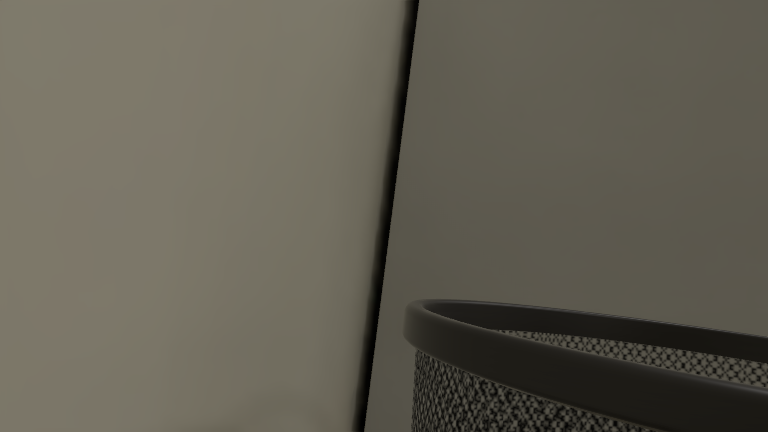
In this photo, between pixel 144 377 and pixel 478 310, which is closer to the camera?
pixel 144 377

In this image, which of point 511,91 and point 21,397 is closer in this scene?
point 21,397

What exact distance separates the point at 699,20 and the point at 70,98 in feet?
1.807

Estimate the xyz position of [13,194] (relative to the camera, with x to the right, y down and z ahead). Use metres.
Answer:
(-0.097, -0.006, 0.166)

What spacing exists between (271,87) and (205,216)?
87 mm

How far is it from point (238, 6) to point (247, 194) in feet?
0.287

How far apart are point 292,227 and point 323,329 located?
0.391 ft

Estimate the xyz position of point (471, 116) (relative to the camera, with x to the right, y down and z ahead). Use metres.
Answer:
(0.083, -0.094, 0.595)

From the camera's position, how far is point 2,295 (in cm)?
16.6

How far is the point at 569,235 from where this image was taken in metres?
0.568

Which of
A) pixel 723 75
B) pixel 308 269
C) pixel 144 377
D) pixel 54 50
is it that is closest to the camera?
pixel 54 50

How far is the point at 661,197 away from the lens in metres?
0.556

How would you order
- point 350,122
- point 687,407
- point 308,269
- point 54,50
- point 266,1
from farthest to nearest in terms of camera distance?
point 350,122 → point 308,269 → point 266,1 → point 54,50 → point 687,407

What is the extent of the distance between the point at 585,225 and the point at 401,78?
0.234 metres

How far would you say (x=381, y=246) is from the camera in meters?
0.641

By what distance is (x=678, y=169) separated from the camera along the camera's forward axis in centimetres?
55.6

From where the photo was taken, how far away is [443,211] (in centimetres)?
59.2

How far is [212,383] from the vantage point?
294 millimetres

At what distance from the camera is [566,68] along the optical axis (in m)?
0.582

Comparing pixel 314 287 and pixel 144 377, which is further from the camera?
pixel 314 287

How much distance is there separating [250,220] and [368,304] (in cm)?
31.2

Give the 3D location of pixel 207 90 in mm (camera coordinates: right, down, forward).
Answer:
(-72, -52, 259)

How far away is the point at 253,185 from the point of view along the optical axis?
315 millimetres
